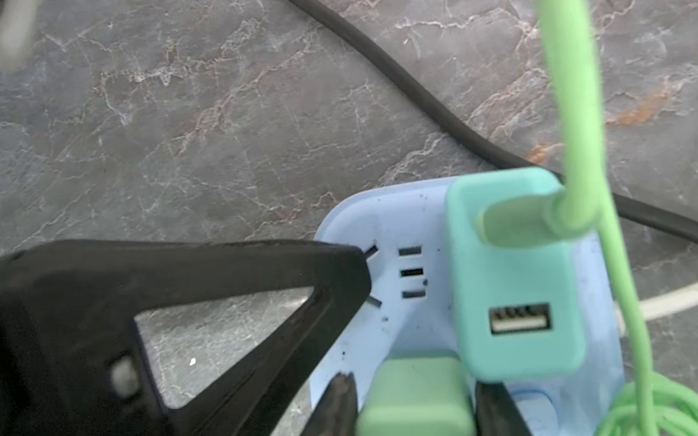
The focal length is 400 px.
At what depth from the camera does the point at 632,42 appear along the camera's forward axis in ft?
0.46

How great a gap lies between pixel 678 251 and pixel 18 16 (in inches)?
7.97

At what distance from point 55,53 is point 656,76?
27.7cm

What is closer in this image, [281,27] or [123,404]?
[123,404]

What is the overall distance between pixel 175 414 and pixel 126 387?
30mm

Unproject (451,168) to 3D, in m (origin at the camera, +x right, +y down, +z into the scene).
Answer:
(0.043, -0.019, 0.159)

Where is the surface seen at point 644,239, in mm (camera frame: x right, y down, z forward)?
(113, 8, 138)

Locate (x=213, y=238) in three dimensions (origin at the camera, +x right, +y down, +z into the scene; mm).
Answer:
(-56, 7, 185)

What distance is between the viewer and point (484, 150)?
153mm

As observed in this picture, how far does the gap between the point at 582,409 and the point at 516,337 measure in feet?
0.19

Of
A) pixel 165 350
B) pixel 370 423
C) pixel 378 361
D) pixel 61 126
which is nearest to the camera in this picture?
pixel 370 423

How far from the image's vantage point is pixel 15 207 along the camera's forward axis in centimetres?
21.3

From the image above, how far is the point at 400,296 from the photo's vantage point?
0.432 ft

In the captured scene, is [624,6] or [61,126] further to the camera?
[61,126]

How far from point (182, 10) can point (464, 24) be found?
134 mm

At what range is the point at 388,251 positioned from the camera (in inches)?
5.26

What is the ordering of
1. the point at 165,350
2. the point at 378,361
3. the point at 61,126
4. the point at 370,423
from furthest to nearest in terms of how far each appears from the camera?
the point at 61,126 > the point at 165,350 > the point at 378,361 > the point at 370,423

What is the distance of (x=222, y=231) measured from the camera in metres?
0.18

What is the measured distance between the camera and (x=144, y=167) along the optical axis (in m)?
0.20

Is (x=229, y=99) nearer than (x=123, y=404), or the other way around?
(x=123, y=404)

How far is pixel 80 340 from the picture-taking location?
82mm

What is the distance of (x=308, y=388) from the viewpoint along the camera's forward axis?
17.0cm

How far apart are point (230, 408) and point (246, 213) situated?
0.283 feet
